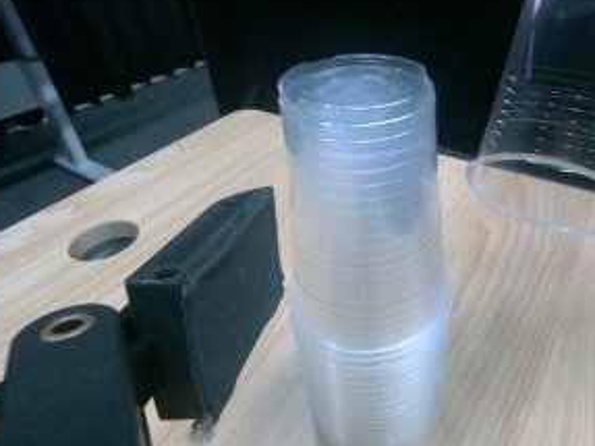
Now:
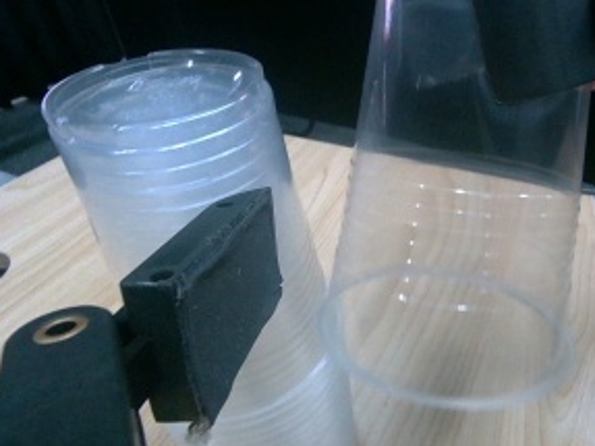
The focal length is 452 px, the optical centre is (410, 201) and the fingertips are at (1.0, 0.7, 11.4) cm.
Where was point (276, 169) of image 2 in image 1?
[429, 155]
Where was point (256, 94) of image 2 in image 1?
[425, 94]
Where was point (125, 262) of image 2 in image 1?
[311, 215]
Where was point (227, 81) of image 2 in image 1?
[402, 82]
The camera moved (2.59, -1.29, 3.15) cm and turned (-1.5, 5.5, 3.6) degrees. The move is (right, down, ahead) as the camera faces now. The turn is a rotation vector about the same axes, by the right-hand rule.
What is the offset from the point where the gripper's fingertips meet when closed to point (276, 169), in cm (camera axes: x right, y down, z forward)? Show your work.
Match in image 1: (429, 155)
Lens distortion: small
Corrected for the turn = (429, 155) rotated by (1.5, -5.5, -3.6) degrees = (382, 143)
Disparity in x = 382 - 276 = 106 px
Pixels from centre = 382 - 410 = -28 px
Depth = (focal length · move right - pixels from centre · move ahead) / disparity = (452 · 2.59 - (-28) · 3.15) / 106 = (1170.68 - (-88.2)) / 106 = 1258.88 / 106 = 11.9 cm
Right of the camera = (x - centre x) · depth / focal length = (276 - 410) · 11.9 / 452 = -3.5 cm
Down from the camera = (y - centre y) · depth / focal length = (169 - 201) · 11.9 / 452 = -0.8 cm
From the fingertips = (right, down, depth) - fingertips = (-3.5, -0.8, 11.9) - (1.0, 0.7, 11.4) = (-4.5, -1.5, 0.5) cm
Between the fingers? maybe
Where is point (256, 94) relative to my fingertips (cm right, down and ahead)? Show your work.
Match in image 1: (425, 94)
Lens distortion: small
Corrected for the turn = (425, 94) rotated by (1.5, -5.5, -3.6) degrees = (374, 82)
Disparity in x = 374 - 256 = 118 px
Pixels from centre = 374 - 410 = -36 px
Depth = (focal length · move right - pixels from centre · move ahead) / disparity = (452 · 2.59 - (-36) · 3.15) / 118 = (1170.68 - (-113.4)) / 118 = 1284.08 / 118 = 10.9 cm
Right of the camera = (x - centre x) · depth / focal length = (256 - 410) · 10.9 / 452 = -3.7 cm
Down from the camera = (y - centre y) · depth / focal length = (94 - 201) · 10.9 / 452 = -2.6 cm
From the fingertips = (right, down, depth) - fingertips = (-3.7, -2.6, 10.9) - (1.0, 0.7, 11.4) = (-4.7, -3.3, -0.5) cm
Between the fingers? no
